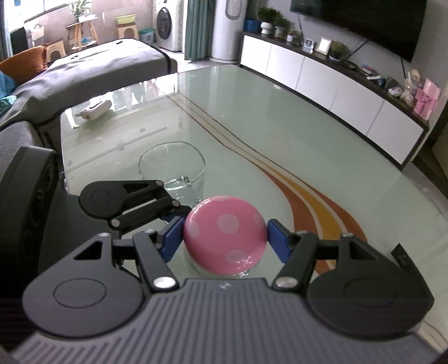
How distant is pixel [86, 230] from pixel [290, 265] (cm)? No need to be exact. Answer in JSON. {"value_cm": 15}
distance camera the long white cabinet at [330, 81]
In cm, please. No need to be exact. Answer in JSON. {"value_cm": 166}
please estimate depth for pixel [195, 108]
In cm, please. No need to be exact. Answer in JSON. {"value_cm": 54}
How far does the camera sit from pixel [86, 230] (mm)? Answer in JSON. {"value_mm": 136}
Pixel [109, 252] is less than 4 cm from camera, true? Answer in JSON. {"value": false}
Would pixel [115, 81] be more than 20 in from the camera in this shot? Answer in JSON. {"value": true}
